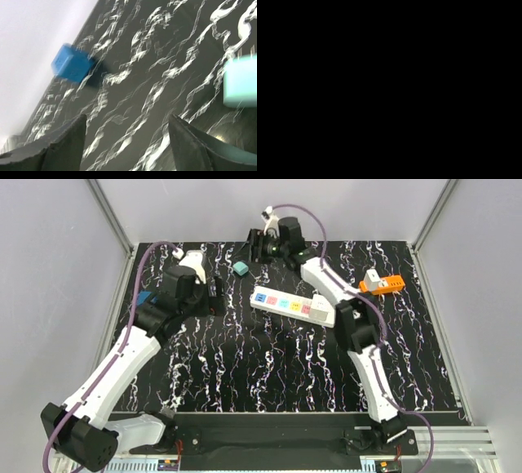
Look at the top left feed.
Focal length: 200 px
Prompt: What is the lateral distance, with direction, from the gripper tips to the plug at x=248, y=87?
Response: Right by 12.1 centimetres.

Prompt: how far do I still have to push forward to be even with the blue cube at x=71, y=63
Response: ~23.9 centimetres.

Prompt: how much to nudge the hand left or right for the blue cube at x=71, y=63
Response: Left by 12.2 centimetres.

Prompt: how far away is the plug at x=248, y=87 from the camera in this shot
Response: ~19.6 centimetres.

